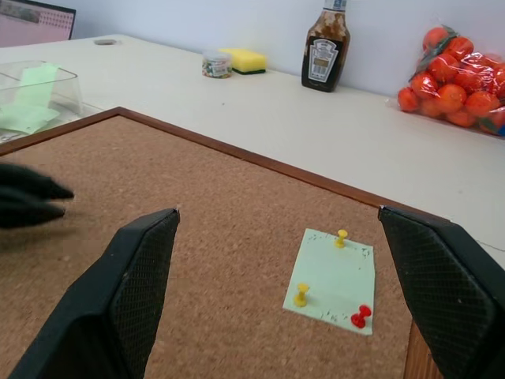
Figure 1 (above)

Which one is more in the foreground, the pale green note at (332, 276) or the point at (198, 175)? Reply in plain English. That would be the pale green note at (332, 276).
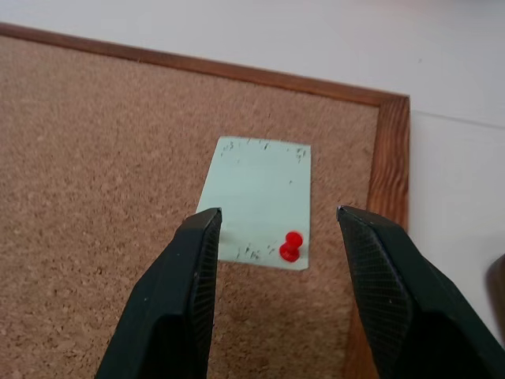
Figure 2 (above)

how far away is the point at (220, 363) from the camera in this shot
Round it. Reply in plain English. It's 10 centimeters away.
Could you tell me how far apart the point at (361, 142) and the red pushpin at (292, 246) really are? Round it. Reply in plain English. Around 9 centimeters, point to point.
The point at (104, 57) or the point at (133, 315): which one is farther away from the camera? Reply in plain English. The point at (104, 57) is deeper.
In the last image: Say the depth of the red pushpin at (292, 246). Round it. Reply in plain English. I'd estimate 12 centimeters.
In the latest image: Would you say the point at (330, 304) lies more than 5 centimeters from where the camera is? Yes
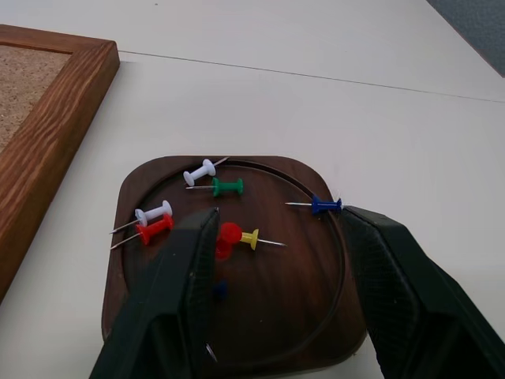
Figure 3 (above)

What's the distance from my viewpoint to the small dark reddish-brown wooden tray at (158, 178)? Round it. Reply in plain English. It's 14 centimeters away.
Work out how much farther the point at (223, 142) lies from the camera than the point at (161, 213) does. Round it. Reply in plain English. The point at (223, 142) is farther by 5 centimeters.
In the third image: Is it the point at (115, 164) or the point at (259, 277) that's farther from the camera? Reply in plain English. The point at (115, 164) is farther.
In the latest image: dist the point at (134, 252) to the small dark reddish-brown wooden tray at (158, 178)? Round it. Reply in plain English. I get 4 centimeters.
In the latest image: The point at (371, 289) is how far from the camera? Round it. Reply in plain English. It's roughly 8 centimeters from the lens.
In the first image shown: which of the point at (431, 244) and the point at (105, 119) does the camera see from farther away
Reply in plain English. The point at (105, 119) lies farther out.
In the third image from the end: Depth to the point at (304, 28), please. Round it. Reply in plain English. Looks like 66 centimeters.
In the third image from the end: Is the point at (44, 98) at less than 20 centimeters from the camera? No
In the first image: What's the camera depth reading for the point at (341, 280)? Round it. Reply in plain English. I'd estimate 20 centimeters.
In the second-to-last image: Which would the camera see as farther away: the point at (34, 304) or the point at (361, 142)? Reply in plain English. The point at (361, 142) is more distant.
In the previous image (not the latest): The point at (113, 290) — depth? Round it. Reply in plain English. About 12 centimeters from the camera.
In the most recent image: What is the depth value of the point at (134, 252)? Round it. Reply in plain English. Looks like 12 centimeters.
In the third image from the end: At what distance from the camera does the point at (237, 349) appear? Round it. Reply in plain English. It's roughly 15 centimeters from the lens.
